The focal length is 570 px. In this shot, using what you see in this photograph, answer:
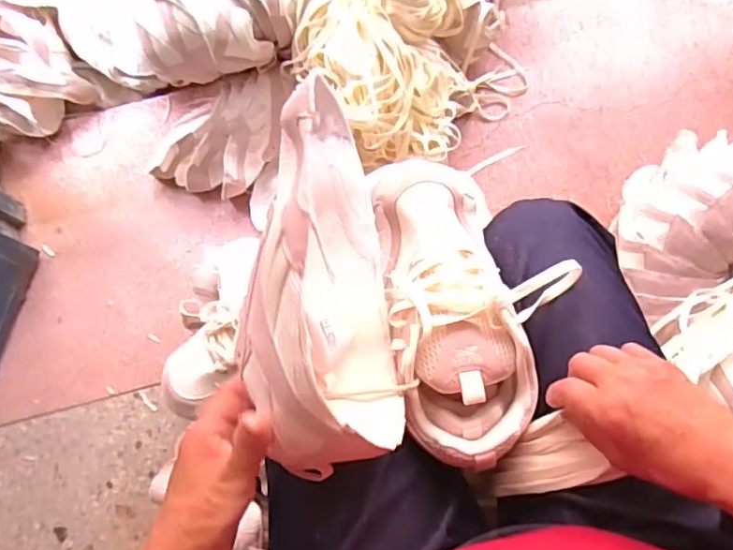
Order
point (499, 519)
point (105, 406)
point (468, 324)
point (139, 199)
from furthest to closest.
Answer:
point (139, 199)
point (105, 406)
point (499, 519)
point (468, 324)

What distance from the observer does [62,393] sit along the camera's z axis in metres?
0.921

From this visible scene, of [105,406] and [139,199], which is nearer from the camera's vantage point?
[105,406]

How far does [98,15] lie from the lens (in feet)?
3.585

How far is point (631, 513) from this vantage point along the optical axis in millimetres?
386

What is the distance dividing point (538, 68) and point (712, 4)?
0.344 meters

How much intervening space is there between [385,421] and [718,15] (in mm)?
1021

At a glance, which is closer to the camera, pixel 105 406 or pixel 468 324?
pixel 468 324

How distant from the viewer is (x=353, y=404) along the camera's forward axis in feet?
1.357

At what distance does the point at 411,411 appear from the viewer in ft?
1.383

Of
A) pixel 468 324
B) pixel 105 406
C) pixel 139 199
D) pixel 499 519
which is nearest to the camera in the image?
pixel 468 324

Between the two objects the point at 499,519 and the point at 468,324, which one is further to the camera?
the point at 499,519

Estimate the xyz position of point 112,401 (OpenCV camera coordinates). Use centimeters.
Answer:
(-38.4, 19.3, 90.4)

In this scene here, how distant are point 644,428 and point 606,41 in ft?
2.927

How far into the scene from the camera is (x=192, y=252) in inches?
37.90

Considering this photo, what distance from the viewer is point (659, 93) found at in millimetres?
971

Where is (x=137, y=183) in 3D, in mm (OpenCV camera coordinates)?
(-386, -155, 1016)

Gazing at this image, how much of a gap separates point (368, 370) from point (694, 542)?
25.1 cm

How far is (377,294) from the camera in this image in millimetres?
438

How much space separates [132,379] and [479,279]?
67.5 centimetres

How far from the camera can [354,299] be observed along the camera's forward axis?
16.95 inches

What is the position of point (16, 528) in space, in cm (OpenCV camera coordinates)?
(-50.7, 37.1, 87.1)

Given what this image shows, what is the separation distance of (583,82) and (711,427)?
81.0 cm
